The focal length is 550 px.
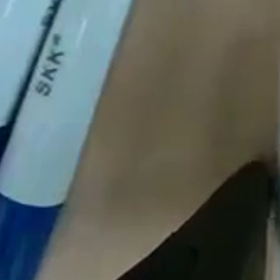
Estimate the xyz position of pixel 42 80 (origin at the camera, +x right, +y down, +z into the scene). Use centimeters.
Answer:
(-1.5, -1.0, 9.7)

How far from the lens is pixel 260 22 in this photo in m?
0.10

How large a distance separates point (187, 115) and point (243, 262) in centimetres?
4.0

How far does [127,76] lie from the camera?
0.340 feet

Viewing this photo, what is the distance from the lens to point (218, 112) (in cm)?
10.4

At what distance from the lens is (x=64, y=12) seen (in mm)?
95

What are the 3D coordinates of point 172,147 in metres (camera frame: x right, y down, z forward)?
(0.007, 0.001, 0.107)

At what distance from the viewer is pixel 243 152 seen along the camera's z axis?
0.11 m

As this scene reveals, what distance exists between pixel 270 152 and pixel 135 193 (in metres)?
0.03

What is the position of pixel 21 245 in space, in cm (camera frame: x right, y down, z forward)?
(-2.0, 1.8, 10.4)

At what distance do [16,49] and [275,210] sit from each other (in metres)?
0.05

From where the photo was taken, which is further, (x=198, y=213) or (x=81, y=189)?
(x=81, y=189)

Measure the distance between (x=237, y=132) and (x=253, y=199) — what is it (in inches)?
0.80

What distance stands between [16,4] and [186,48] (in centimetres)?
2.9

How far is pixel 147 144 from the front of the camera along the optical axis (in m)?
0.11

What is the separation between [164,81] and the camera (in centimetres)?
10.3

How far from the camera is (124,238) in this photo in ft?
0.37

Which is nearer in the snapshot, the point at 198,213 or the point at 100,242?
the point at 198,213

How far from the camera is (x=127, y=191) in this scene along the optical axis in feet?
0.36

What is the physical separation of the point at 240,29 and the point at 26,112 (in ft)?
0.13
